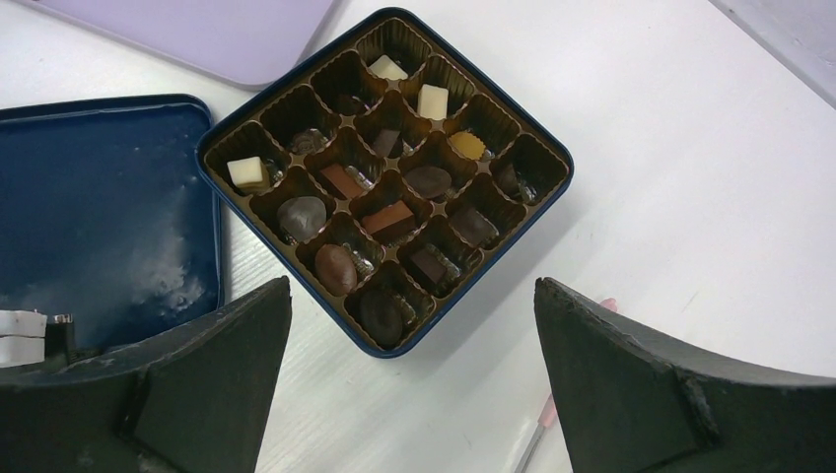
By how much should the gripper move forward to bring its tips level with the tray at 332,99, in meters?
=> 0.194
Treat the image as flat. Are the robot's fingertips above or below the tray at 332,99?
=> Below
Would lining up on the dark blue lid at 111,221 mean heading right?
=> No
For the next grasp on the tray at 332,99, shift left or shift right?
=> left
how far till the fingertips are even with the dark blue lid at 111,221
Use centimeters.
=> 11.6
